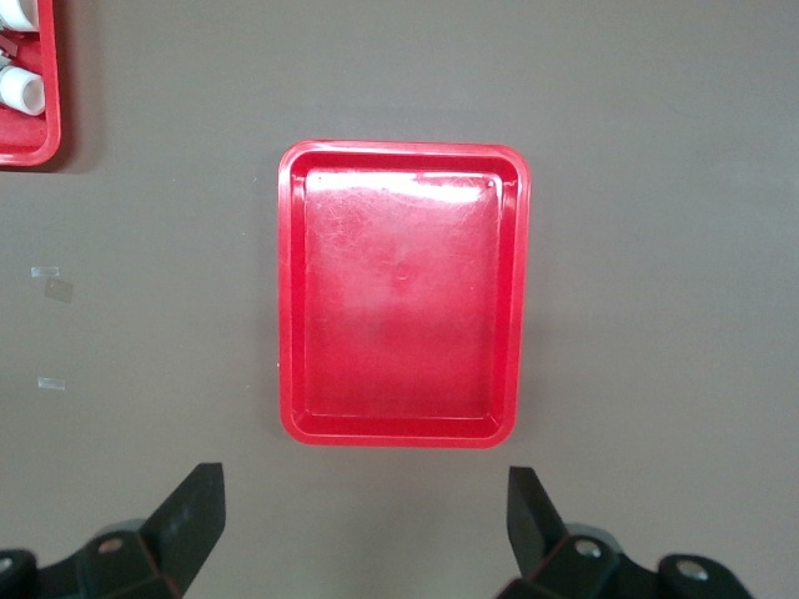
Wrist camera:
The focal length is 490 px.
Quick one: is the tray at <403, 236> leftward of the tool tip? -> no
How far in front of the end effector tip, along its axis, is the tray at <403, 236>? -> approximately 389 millimeters
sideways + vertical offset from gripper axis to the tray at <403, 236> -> right: 16 millimeters, up: 88 millimeters
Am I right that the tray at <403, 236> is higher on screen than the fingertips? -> yes
